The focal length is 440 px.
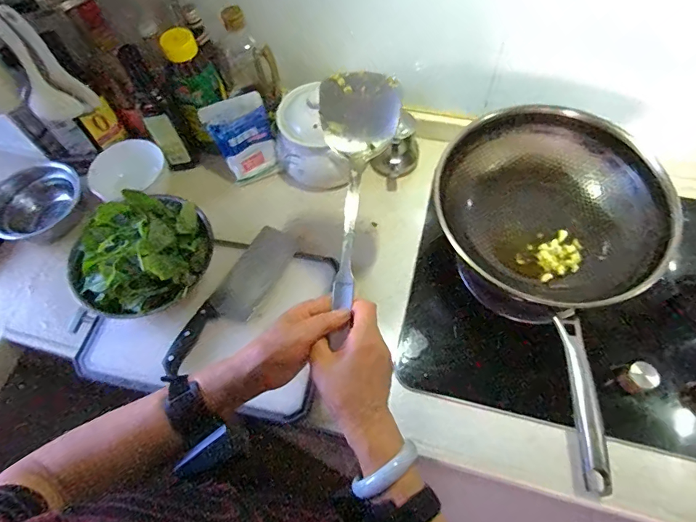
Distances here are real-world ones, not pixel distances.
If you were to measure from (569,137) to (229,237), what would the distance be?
0.570 m

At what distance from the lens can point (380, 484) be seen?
0.382 m

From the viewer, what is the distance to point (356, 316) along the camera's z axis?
44.0 centimetres

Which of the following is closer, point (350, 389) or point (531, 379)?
point (350, 389)

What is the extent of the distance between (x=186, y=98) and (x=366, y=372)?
56.1cm

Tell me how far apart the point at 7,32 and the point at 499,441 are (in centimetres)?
83.5

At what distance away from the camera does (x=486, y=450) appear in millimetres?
585

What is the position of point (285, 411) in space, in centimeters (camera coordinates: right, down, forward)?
(-8.7, 20.9, 60.3)

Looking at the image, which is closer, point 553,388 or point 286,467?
point 286,467

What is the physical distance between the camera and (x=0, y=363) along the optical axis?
0.682m

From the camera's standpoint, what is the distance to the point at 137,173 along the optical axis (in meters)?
0.791

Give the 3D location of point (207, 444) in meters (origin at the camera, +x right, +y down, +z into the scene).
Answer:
(-0.132, 0.173, 0.410)

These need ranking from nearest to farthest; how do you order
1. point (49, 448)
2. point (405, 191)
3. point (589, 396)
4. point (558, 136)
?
point (49, 448) → point (589, 396) → point (558, 136) → point (405, 191)

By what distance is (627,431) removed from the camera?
590 millimetres

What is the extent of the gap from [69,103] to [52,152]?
0.553 ft

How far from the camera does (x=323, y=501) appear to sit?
1.333 feet

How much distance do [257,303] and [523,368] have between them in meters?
0.407

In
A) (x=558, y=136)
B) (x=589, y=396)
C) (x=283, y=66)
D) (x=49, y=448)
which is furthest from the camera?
(x=283, y=66)

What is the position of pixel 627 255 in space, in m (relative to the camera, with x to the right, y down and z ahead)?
(0.394, -0.008, 0.613)

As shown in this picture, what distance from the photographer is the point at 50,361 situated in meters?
0.716

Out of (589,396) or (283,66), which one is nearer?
(589,396)

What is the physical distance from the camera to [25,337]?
2.259ft

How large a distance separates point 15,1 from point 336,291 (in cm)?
55.2
